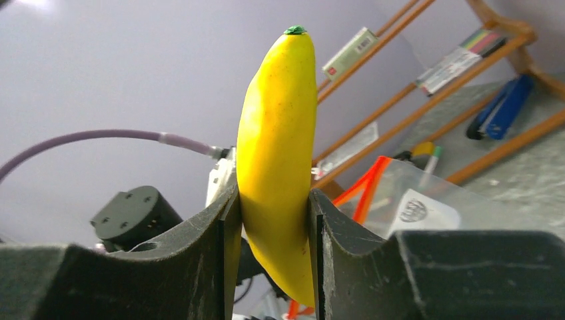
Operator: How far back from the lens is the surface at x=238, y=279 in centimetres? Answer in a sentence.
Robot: The estimated depth of the surface at x=238, y=279 from the camera is 27.3 centimetres.
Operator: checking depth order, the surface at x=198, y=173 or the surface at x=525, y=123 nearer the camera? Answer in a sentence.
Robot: Of the surface at x=525, y=123 and the surface at x=198, y=173, the one nearer the lens is the surface at x=525, y=123.
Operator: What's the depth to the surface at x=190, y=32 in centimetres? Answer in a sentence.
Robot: The distance between the camera and the surface at x=190, y=32 comes out to 67.5 centimetres.
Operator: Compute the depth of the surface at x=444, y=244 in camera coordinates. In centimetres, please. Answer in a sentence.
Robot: Measured from the camera, the surface at x=444, y=244 is 3.3 centimetres away.
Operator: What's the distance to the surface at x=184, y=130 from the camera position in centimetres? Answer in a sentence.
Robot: Along the camera's viewing axis, the surface at x=184, y=130 is 69.6 centimetres out.
